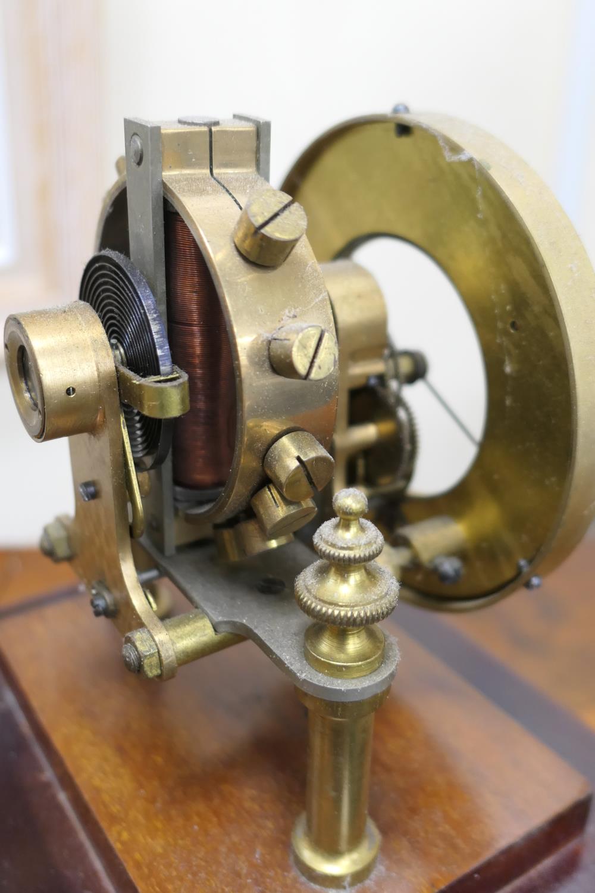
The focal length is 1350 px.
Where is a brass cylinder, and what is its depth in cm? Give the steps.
Pixel: (338, 793)
Opposite edges: (332, 886), (341, 703)
Span in the image = √((341 - 332)² + (886 - 703)²) = 183 px
Actual span ≈ 2.7 cm
Depth = focal length × actual span / span in the image = 1350 × 2.7 / 183 = 19.9 cm
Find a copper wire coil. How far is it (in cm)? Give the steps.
Pixel: (200, 362)
Opposite edges: (178, 215), (213, 486)
Span in the image = √((213 - 178)² + (486 - 215)²) = 273 px
Actual span ≈ 4.3 cm
Depth = focal length × actual span / span in the image = 1350 × 4.3 / 273 = 21.3 cm
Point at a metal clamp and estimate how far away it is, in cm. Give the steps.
Pixel: (155, 393)
Opposite edges: (118, 384), (189, 401)
Span in the image = √((189 - 118)² + (401 - 384)²) = 73 px
Actual span ≈ 1.1 cm
Depth = focal length × actual span / span in the image = 1350 × 1.1 / 73 = 20.3 cm
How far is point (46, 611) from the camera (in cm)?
27.1
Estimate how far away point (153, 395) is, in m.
0.194
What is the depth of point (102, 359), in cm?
19.7
